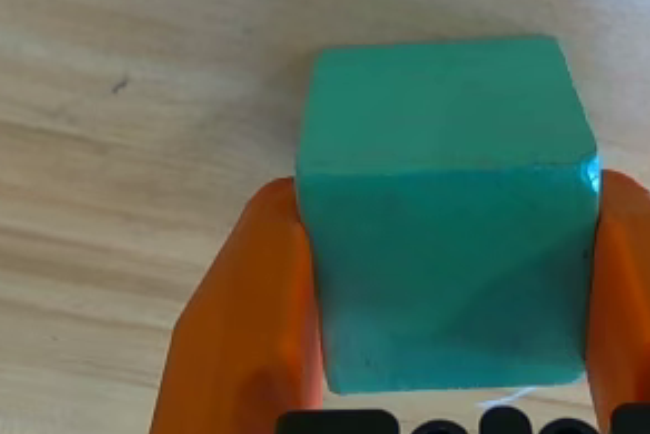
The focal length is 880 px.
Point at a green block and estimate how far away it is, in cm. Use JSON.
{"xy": [446, 168], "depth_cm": 12.1}
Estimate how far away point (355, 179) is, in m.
0.12
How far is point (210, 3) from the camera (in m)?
0.15
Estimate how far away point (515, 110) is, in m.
0.13
